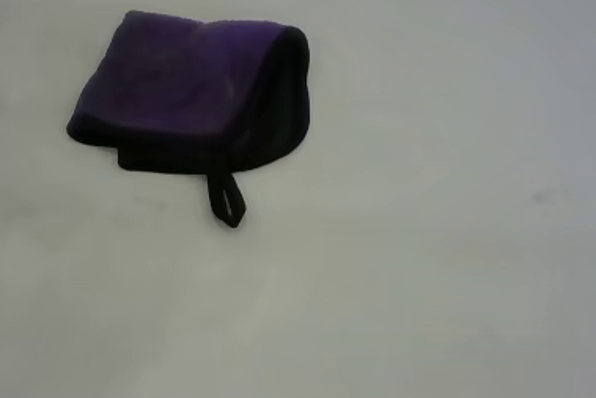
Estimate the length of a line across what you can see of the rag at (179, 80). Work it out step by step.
Real span ~ 13.6 cm
Endpoints: (110, 43), (296, 145)
Apparent span = sqrt((296 - 110)**2 + (145 - 43)**2) = 212 px
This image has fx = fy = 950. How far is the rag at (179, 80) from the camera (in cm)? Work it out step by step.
Depth = focal length * real span / apparent span = 950 * 13.6 / 212 = 60.9 cm
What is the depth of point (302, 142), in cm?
57.3
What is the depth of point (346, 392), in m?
0.494
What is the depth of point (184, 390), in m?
0.495
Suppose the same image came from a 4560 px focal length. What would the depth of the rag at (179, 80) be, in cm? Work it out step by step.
Depth = focal length * real span / apparent span = 4560 * 13.6 / 212 = 292.5 cm
